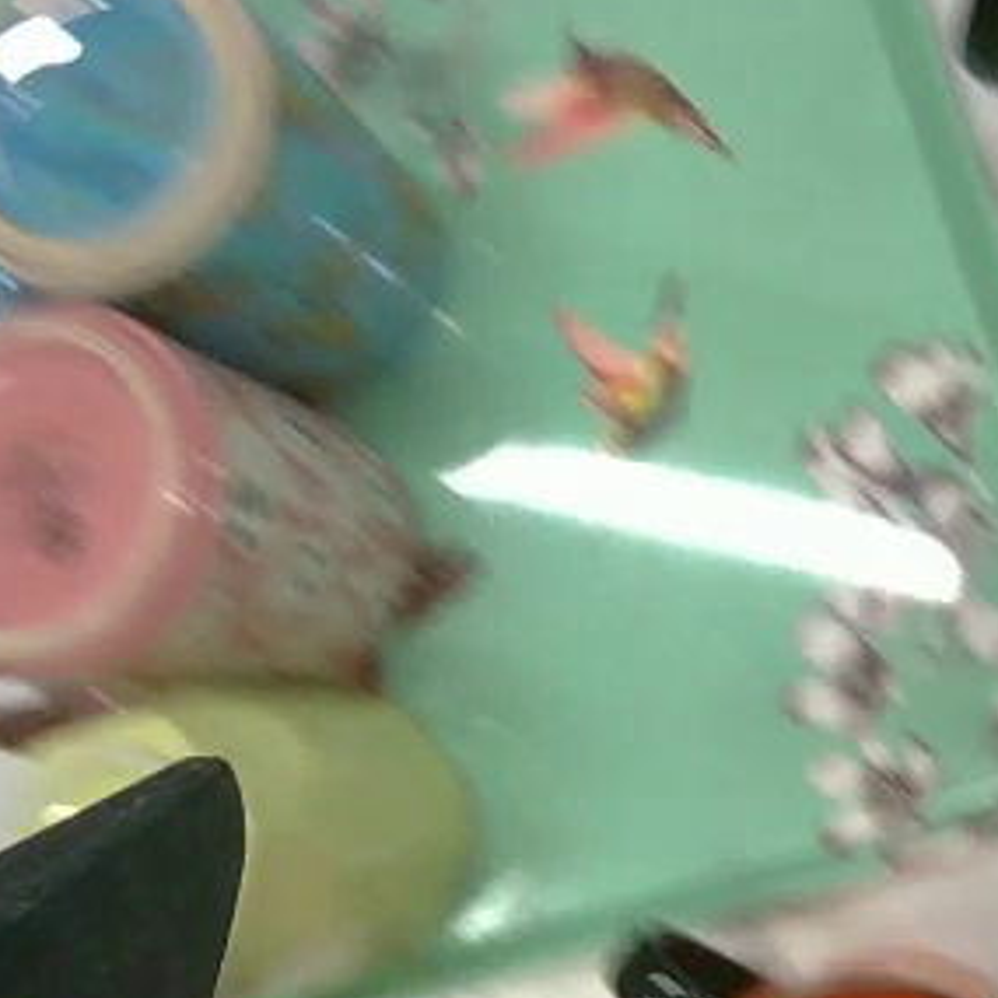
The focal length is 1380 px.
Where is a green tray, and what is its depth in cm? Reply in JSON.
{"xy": [810, 646], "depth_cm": 38.0}
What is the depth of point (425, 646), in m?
0.402
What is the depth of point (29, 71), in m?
0.311
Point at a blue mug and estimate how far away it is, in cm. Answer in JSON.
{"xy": [155, 166], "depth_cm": 30.3}
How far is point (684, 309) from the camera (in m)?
0.396
